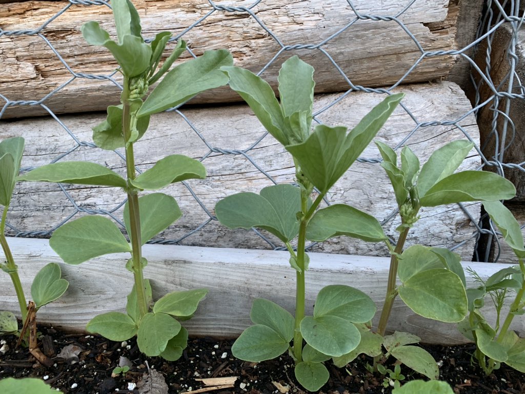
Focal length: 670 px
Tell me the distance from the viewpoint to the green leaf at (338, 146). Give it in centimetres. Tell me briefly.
The camera is 37.9 centimetres from the green leaf at (338, 146).
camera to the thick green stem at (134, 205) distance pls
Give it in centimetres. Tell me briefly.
The depth is 46.0 centimetres.
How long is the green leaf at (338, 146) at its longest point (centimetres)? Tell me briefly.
Roughly 7.1 centimetres at its longest.
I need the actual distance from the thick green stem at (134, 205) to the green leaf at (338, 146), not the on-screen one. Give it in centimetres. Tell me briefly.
Roughly 15.7 centimetres.
